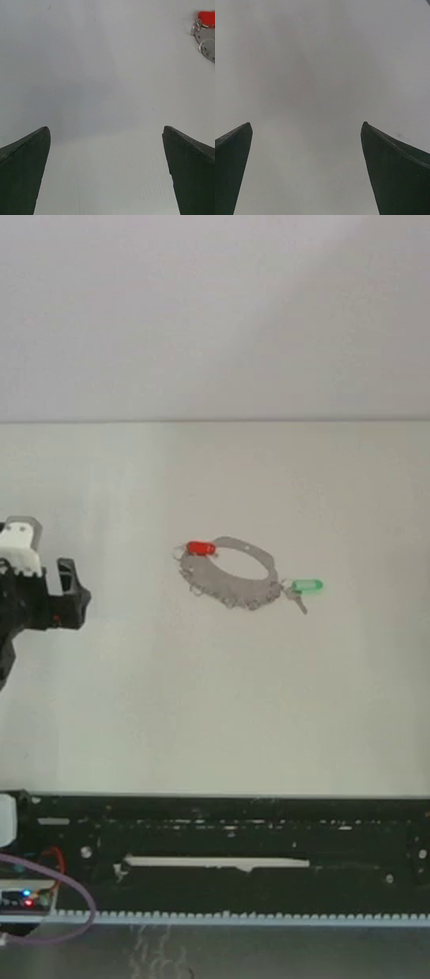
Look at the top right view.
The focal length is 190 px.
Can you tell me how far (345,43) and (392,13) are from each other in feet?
0.24

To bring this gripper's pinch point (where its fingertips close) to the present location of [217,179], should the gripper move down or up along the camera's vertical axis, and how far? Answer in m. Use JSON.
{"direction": "down", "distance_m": 0.018}

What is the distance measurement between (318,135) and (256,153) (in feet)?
0.25

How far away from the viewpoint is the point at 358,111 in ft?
0.77

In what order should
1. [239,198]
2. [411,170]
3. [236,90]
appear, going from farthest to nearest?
[236,90], [239,198], [411,170]

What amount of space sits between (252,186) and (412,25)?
0.915 feet

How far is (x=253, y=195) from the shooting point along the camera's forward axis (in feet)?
0.71

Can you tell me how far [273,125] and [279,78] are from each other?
6.0 cm

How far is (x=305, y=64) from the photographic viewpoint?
0.25 metres

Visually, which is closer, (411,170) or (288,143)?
(411,170)

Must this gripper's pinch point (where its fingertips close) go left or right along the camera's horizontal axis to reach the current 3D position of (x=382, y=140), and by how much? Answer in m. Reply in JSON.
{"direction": "right", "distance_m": 0.047}

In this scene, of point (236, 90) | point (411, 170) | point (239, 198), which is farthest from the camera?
point (236, 90)

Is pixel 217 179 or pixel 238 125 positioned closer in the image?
pixel 217 179

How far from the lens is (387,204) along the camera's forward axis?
0.10 metres

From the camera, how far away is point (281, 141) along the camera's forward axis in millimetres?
229

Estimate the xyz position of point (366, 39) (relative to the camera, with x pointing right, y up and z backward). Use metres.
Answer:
(0.055, 0.087, -0.251)

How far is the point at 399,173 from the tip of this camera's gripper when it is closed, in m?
0.08

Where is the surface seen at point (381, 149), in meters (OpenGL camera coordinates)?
(0.033, -0.024, -0.113)

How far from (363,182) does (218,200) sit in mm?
164

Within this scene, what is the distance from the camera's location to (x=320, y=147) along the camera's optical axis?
22.6 centimetres

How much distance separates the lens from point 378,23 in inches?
10.02

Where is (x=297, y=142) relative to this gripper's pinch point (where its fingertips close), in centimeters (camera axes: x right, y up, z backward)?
(-1.7, -2.5, -7.9)

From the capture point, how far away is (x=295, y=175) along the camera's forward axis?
0.724ft

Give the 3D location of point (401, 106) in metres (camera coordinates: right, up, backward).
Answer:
(0.091, 0.001, -0.233)

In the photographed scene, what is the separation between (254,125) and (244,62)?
88 mm

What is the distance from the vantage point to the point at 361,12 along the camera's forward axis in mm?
259
